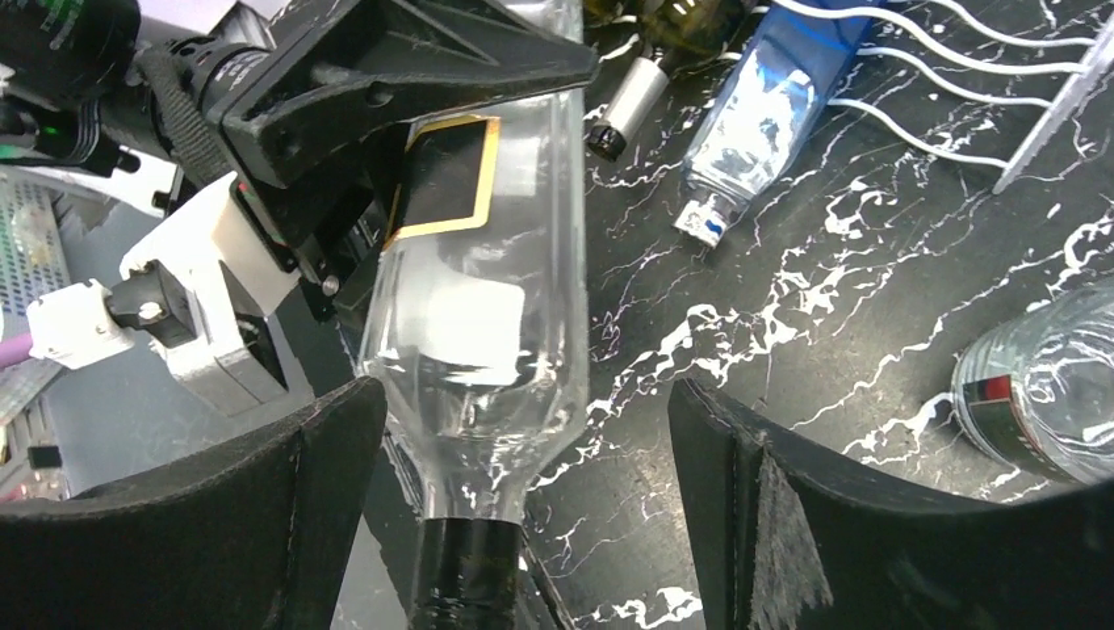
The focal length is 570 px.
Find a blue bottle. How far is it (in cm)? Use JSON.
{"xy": [799, 55], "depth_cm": 34.3}
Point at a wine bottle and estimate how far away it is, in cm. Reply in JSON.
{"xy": [678, 46], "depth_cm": 39.4}
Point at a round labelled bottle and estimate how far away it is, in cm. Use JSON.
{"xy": [1034, 370], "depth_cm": 23.3}
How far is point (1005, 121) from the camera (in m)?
0.357
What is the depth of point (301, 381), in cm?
55.1
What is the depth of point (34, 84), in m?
0.207
